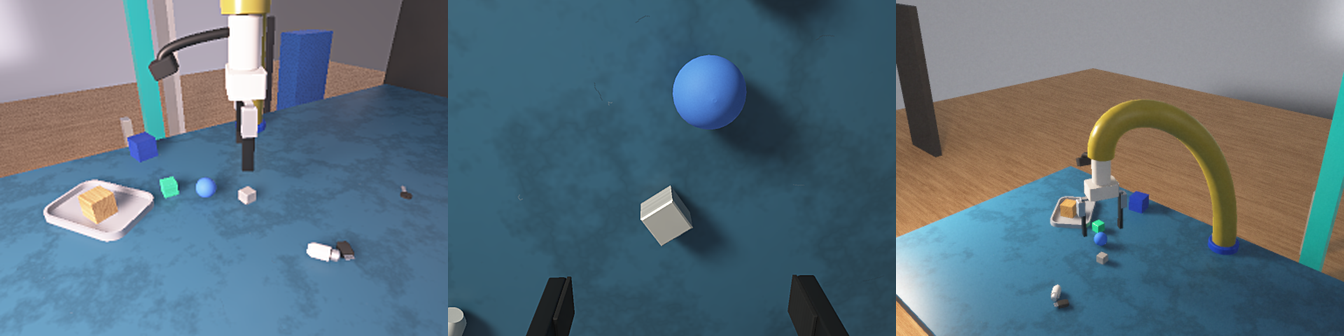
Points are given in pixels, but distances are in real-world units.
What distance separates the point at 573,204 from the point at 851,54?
0.193 metres

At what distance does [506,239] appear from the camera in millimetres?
275

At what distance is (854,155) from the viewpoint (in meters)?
0.266

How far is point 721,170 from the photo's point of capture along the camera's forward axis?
0.265 meters

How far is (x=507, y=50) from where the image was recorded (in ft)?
0.761

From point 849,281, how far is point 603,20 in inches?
9.60

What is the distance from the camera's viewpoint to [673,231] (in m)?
0.253

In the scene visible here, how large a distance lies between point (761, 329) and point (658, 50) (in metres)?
0.217

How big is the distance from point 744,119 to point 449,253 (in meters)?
0.213

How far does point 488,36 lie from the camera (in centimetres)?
22.9

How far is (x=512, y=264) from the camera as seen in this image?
0.925ft

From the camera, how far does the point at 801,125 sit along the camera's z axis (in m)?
0.257

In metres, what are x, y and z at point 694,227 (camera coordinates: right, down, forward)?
(0.015, 0.040, 0.279)

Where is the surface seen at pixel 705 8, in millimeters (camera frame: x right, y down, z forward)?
(19, -88, 230)

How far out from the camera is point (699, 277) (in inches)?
11.55

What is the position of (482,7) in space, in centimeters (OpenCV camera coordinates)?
(-10.3, -8.7, 22.3)
